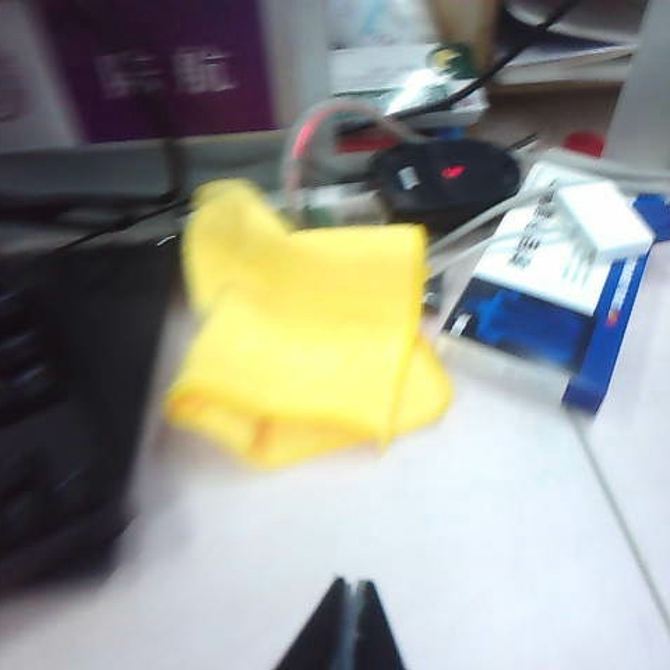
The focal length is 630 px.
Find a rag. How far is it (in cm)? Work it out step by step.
Position in the image: (307, 323)
Edges: (303, 460), (326, 227)
Apparent span = sqrt((326 - 303)^2 + (460 - 227)^2) = 234 px
Physical span ≈ 12.1 cm
Distance from the camera = focal length * physical span / apparent span = 630 * 12.1 / 234 = 32.6 cm
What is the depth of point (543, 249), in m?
0.40
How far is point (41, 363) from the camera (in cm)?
29.1
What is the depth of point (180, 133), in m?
0.37
